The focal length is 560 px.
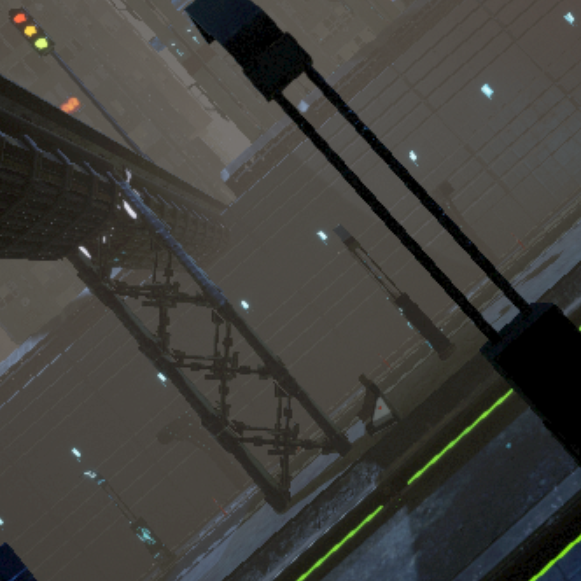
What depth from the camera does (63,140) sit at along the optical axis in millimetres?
15363

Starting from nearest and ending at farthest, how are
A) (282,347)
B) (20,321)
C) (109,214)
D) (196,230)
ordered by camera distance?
(109,214), (196,230), (282,347), (20,321)

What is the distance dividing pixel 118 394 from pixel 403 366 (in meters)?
16.9

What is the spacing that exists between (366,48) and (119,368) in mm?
22697

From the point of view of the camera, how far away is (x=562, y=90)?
93.9 feet

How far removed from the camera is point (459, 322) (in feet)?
71.0

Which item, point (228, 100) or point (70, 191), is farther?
point (228, 100)

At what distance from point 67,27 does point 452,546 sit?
47.5 metres

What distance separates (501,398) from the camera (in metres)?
13.5

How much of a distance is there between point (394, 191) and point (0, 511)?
2767cm

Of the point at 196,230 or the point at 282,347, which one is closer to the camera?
the point at 196,230

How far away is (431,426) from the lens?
15109mm

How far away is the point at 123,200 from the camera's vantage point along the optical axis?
1942 centimetres

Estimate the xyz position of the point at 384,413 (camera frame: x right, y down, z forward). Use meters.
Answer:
(2.78, 3.52, 16.20)

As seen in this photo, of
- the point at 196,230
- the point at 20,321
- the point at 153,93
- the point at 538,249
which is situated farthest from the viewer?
the point at 153,93

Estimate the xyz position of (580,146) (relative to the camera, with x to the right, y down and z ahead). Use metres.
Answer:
(15.89, -7.90, 28.54)

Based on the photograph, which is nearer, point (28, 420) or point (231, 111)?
point (28, 420)

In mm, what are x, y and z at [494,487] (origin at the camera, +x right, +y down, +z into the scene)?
(3926, 3728, 10545)

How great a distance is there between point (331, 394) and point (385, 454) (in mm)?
15230

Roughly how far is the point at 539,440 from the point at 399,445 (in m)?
5.25

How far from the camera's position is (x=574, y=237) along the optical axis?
18.2m

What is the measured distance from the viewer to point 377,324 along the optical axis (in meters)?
30.3

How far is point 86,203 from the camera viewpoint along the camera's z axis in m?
16.0
